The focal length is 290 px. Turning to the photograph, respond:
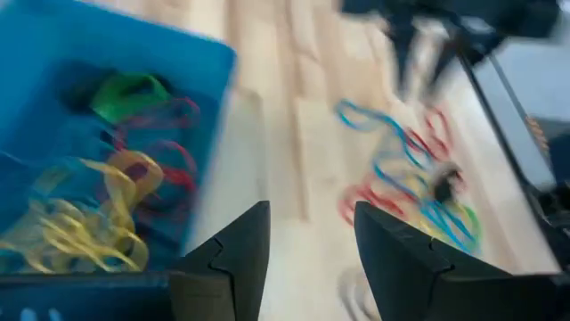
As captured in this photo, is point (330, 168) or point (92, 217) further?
point (330, 168)

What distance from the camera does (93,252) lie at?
0.202 meters

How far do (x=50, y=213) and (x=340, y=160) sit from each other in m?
0.269

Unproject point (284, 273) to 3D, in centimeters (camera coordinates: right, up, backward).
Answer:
(-0.3, -9.8, -25.7)

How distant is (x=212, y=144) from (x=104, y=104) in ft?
0.337

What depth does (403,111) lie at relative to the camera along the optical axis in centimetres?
40.0

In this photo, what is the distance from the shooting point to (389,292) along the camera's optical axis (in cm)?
7.8

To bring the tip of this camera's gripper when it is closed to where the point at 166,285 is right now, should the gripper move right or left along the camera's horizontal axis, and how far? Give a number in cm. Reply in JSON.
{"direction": "left", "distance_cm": 2.5}

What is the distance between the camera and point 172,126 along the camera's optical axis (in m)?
0.281

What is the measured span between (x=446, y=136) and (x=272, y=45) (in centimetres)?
27.2

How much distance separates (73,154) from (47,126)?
1.63 inches

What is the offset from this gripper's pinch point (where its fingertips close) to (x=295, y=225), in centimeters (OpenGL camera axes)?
(-0.2, -4.1, -17.1)

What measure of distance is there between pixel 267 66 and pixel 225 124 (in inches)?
4.21

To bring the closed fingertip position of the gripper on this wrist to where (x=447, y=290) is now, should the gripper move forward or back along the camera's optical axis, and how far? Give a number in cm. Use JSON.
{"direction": "back", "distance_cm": 5.5}

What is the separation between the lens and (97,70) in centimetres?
28.8

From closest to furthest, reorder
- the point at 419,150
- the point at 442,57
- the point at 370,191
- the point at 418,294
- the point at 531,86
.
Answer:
the point at 418,294 < the point at 442,57 < the point at 370,191 < the point at 419,150 < the point at 531,86

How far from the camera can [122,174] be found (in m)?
0.227

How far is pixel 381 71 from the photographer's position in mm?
426

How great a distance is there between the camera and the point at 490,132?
0.433 meters

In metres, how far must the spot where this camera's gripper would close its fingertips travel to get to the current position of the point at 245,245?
0.045

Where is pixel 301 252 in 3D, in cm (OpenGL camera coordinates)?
(1.3, -8.4, -27.0)

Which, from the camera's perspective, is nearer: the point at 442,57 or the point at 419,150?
the point at 442,57

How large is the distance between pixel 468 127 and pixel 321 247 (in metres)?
0.309

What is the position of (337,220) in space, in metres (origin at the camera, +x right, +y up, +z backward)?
(0.051, -0.059, -0.295)

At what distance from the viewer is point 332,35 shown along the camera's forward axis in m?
0.434

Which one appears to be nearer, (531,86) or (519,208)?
(519,208)

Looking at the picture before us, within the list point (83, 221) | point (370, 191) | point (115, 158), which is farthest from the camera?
point (370, 191)
